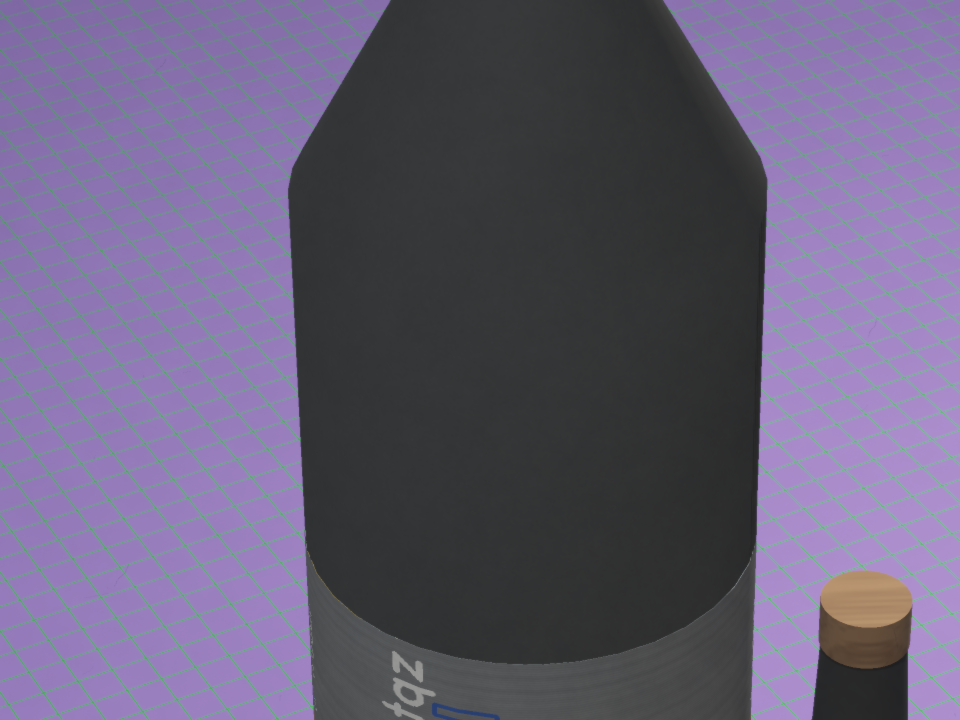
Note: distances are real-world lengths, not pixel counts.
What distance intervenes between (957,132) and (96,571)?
20.83 inches

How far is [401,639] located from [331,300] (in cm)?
7.1

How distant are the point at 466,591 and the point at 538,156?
8.8 cm

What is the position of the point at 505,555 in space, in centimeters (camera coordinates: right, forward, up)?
(0.5, 71.5, -3.6)

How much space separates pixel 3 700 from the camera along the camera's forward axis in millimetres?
1604

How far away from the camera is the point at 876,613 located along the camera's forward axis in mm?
1273

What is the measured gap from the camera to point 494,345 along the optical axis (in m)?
0.689

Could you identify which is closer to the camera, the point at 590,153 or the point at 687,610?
the point at 590,153

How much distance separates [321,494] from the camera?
0.738 m

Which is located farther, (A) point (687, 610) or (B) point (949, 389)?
(B) point (949, 389)

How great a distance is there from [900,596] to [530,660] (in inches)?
22.28

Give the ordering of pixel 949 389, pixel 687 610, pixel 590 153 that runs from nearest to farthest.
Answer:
1. pixel 590 153
2. pixel 687 610
3. pixel 949 389

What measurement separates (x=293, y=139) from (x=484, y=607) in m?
1.247

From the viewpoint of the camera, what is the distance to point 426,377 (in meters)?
0.697

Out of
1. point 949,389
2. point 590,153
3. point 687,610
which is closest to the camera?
point 590,153

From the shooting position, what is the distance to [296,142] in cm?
195.5

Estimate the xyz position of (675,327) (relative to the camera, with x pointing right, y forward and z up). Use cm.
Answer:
(3.5, 69.7, 0.6)

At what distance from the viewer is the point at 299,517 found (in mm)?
1702

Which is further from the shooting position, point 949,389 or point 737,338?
point 949,389

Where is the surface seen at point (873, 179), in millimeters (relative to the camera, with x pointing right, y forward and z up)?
(192, 1919, 88)

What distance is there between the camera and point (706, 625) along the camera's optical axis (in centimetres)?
74.3

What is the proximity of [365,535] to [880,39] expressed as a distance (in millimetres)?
1335

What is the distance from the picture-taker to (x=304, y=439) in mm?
741
